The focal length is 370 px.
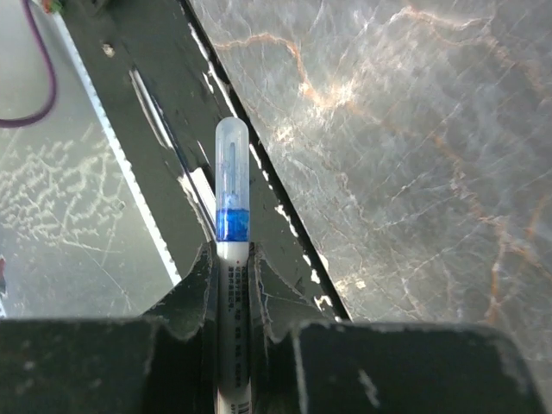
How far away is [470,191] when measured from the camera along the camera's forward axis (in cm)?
19.9

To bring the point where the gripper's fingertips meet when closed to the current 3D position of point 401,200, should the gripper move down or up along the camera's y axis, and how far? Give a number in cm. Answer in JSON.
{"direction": "up", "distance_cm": 2.1}

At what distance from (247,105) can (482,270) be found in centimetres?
16.9

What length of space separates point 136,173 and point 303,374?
0.306m

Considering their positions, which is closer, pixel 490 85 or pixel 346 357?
pixel 346 357

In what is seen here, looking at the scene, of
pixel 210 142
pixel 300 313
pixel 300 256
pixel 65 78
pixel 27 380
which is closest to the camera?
pixel 27 380

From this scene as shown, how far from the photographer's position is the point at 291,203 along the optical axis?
248 millimetres

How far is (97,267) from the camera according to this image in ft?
1.169

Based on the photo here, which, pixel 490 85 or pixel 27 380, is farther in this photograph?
pixel 490 85

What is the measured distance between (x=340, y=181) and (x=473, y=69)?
3.41 inches

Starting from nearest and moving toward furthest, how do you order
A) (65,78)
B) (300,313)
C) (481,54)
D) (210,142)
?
(300,313) → (481,54) → (210,142) → (65,78)

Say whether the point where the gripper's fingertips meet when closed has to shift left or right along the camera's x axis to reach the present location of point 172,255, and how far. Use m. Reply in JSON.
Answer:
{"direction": "left", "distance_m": 0.070}

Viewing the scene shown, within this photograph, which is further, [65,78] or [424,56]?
[65,78]

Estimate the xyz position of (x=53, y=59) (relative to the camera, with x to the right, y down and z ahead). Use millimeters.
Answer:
(-217, -144, 343)

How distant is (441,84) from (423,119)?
0.061 feet

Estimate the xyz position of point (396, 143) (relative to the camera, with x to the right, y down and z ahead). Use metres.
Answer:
(0.065, -0.035, 0.212)

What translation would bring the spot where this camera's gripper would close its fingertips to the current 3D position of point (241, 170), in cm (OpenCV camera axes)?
(0.4, -3.0, -2.2)

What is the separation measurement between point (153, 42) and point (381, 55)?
17.5cm

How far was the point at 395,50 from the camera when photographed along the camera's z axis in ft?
0.671

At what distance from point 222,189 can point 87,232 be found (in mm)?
289

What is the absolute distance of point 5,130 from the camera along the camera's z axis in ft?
1.329

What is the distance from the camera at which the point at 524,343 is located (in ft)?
0.650

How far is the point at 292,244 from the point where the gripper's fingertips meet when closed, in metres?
0.107

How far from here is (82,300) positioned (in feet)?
1.241

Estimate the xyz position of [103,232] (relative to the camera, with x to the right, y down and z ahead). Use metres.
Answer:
(-0.165, 0.024, 0.343)

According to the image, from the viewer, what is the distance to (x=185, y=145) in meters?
0.282

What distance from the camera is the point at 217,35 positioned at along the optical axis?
0.836 ft
